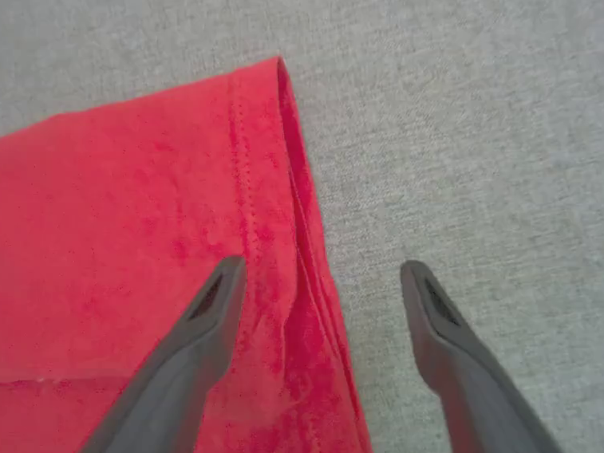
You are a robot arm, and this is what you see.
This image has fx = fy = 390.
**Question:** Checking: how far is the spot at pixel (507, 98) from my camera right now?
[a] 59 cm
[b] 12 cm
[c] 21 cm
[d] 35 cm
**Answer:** [b]

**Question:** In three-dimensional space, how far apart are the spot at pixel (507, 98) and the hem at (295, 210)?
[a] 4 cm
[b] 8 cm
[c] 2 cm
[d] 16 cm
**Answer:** [b]

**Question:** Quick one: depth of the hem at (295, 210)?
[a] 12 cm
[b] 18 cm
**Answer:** [a]

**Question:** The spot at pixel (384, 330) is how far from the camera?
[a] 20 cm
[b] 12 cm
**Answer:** [b]

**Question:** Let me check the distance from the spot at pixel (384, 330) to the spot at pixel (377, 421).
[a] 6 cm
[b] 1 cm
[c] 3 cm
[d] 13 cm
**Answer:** [c]

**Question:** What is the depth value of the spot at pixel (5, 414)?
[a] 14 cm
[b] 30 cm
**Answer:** [a]

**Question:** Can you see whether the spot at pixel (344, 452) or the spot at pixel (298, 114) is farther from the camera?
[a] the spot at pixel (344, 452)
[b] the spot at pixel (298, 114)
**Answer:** [b]

